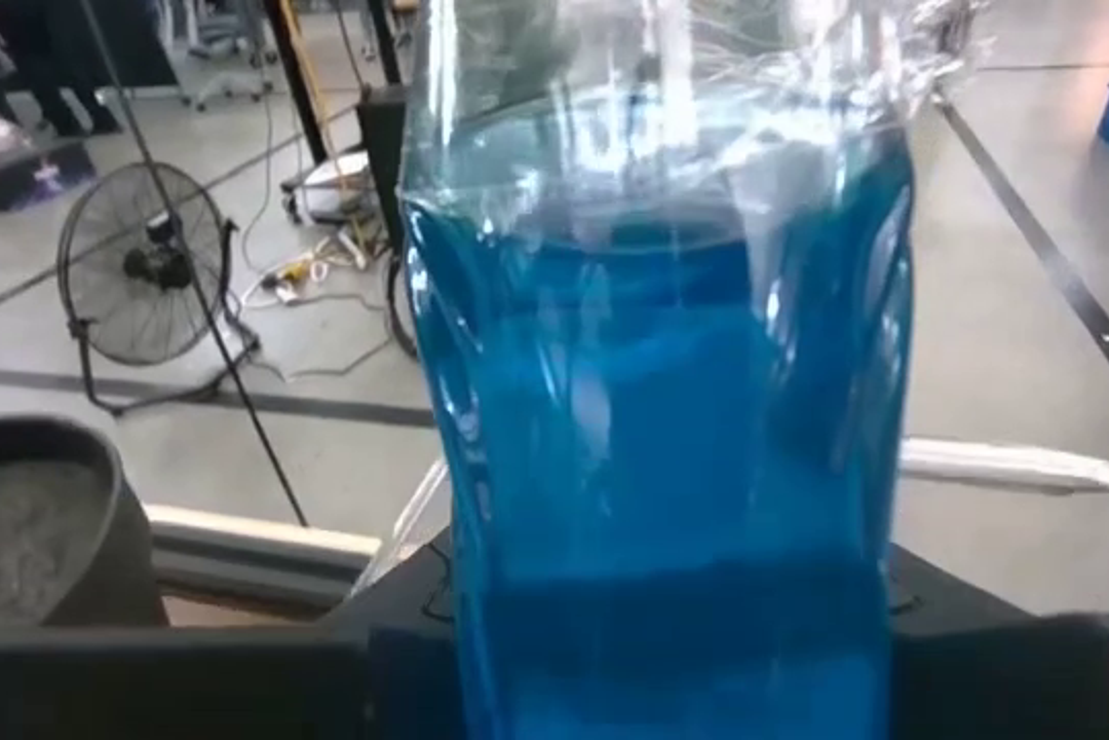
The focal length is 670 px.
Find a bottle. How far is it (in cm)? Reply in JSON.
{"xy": [674, 371], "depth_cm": 6.2}
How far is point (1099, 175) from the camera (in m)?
2.481
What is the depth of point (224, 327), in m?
2.128
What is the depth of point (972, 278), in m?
2.006
